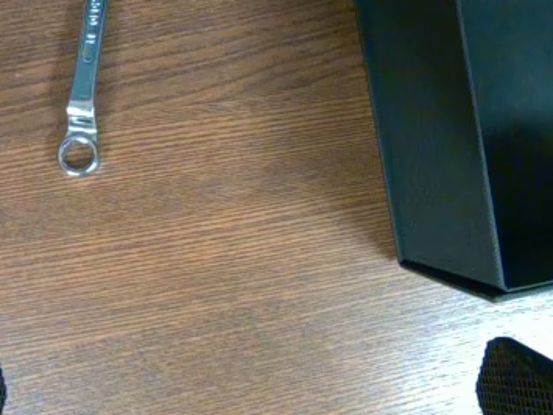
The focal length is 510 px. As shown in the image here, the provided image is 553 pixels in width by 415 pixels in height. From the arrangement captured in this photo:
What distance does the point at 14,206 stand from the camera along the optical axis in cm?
22.7

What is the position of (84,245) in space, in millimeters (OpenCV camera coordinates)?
(-90, 18, 233)

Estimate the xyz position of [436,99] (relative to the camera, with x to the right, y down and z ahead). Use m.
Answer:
(0.061, -0.042, 0.196)

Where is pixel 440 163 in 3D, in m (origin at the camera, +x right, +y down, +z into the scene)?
(0.064, -0.018, 0.203)

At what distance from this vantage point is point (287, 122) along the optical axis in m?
0.246

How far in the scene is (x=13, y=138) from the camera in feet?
0.741

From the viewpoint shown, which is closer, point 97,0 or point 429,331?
point 97,0

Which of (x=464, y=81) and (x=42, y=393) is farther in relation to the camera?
(x=42, y=393)

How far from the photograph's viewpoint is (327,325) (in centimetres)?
25.3

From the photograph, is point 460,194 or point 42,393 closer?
point 460,194

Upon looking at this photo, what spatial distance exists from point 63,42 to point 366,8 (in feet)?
0.474

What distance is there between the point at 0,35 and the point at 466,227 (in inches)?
8.60

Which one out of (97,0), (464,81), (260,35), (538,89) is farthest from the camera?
(538,89)

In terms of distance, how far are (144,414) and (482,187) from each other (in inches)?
7.13

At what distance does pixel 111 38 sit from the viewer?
9.10 inches

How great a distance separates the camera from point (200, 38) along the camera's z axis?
0.238 meters

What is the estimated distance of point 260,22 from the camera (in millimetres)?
242

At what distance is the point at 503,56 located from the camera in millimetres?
261

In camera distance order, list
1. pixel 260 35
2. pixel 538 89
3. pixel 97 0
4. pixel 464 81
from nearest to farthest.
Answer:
pixel 464 81 → pixel 97 0 → pixel 260 35 → pixel 538 89

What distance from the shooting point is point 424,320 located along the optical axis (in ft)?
0.857

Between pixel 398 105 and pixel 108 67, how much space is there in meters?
0.135

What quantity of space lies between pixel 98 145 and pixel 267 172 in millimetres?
81

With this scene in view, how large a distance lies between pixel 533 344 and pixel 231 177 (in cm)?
17.8
